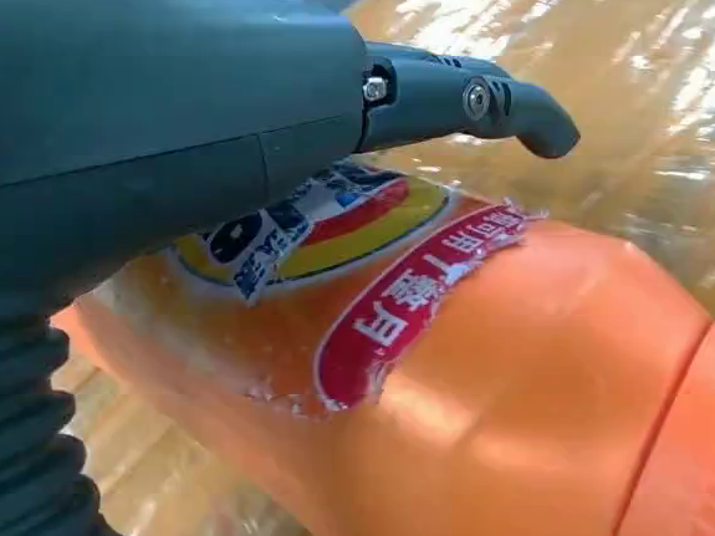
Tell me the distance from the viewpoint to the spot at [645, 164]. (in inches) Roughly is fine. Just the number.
7
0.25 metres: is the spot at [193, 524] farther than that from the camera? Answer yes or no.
no
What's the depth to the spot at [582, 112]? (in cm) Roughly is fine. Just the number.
22
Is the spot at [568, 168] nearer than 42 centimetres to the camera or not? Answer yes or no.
yes
